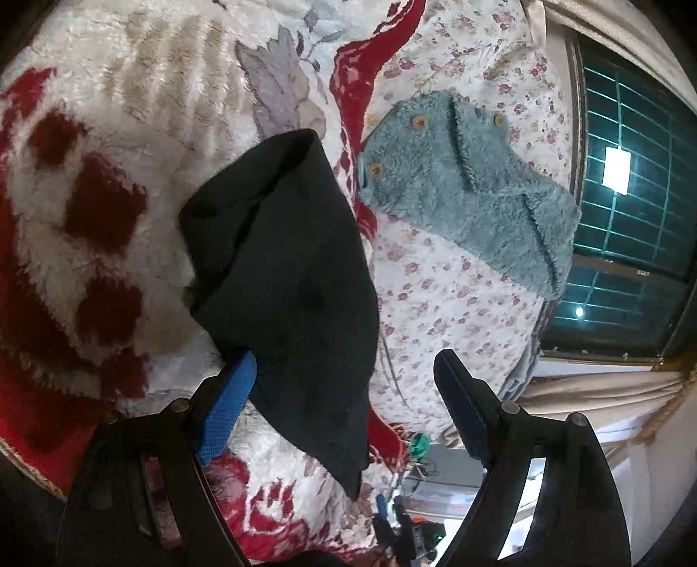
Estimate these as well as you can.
Query: Work out how far the spot at pixel (x=546, y=369) is from the camera's viewpoint. Answer in inches. A rough figure will do.
Result: 42 in
Query: Checking: how far is the spot at pixel (x=499, y=211) from my camera right now (inches)? A rough figure will do.
Result: 19 in
Query: For the spot at pixel (x=399, y=344) and the spot at pixel (x=353, y=189), whose distance to the camera is larger?
Result: the spot at pixel (x=399, y=344)
Query: Which object, the spot at pixel (x=446, y=69) or the spot at pixel (x=127, y=196), has more distance to the camera?
Result: the spot at pixel (x=446, y=69)
Query: Please determine how far apart the spot at pixel (x=353, y=189) and the spot at pixel (x=446, y=69) are. Answer in inches. A rough figure will do.
Result: 12 in
Query: Estimate the camera's range to the spot at pixel (x=515, y=360). Answer in inches. A rough figure will do.
Result: 30 in
Query: how far is it the spot at pixel (x=399, y=344) to the spot at pixel (x=515, y=360)
Answer in inches. A rough figure will do.
Result: 19 in
